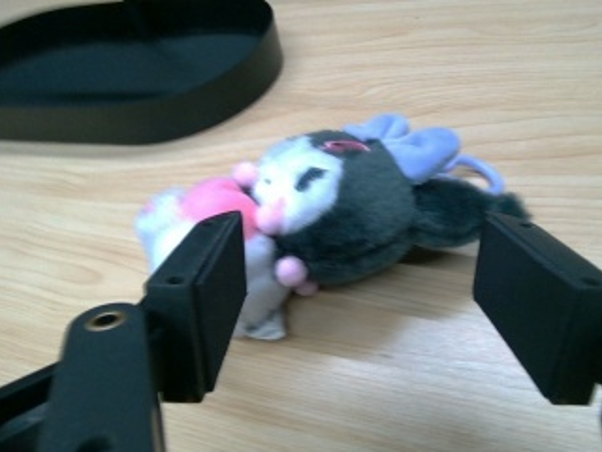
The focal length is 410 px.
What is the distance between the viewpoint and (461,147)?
203mm

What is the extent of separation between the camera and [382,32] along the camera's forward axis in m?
0.30

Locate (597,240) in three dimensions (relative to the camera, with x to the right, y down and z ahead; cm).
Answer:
(11.8, 0.6, 15.4)

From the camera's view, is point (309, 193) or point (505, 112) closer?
point (309, 193)

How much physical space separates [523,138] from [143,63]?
0.971 ft

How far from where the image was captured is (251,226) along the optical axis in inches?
5.30

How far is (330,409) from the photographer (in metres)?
0.14

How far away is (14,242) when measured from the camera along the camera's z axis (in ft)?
0.76

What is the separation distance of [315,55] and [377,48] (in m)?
0.04

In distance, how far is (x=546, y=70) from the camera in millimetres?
228

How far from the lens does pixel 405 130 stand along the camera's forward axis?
6.69 inches

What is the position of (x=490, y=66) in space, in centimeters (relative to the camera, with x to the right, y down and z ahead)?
(11.6, -9.8, 24.3)

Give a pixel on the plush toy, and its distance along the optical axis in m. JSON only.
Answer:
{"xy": [333, 206], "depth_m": 0.135}

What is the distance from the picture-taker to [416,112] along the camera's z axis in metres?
0.23

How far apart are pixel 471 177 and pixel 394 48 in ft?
0.45

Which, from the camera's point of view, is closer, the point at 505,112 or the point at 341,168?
the point at 341,168

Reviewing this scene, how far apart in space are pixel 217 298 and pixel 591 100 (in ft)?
0.74

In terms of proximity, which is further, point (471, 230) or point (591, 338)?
point (471, 230)
